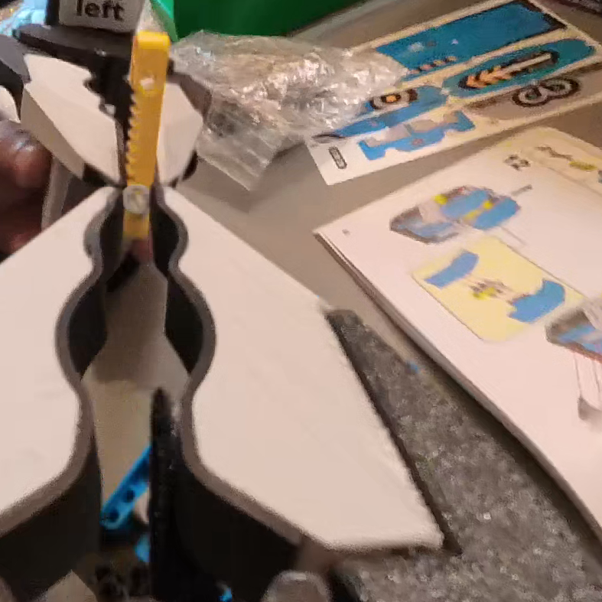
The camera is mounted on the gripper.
1. What's the depth to the beam at (144, 110)?
5.9 inches
2. Where along the depth axis is pixel (463, 202), counting from the camera?
12.5 inches
3. Pixel (492, 60): less than 10 inches from camera?
no
